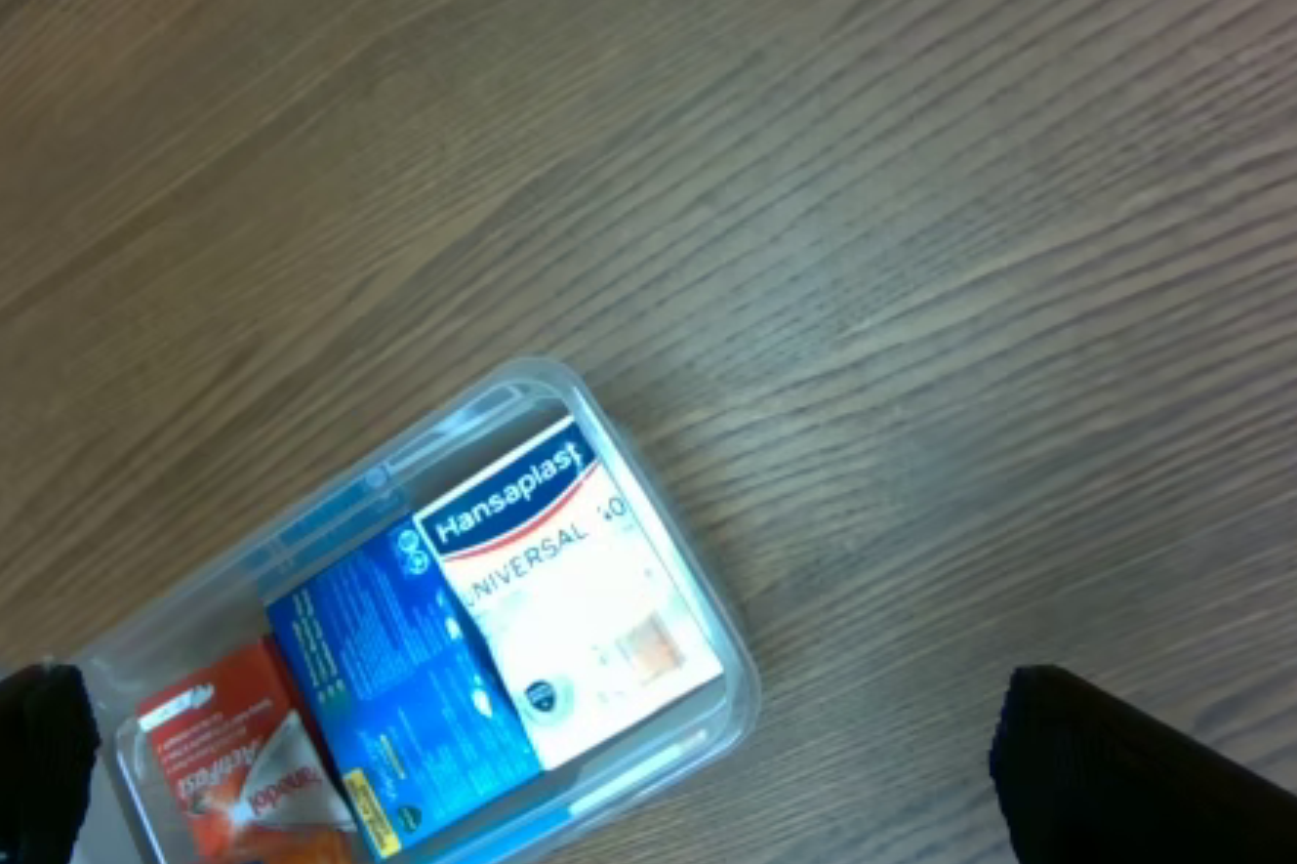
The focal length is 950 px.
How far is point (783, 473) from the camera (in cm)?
36.7
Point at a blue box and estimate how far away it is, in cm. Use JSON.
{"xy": [373, 625], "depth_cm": 37.8}
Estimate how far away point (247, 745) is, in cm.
39.1
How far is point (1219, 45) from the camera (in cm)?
33.1
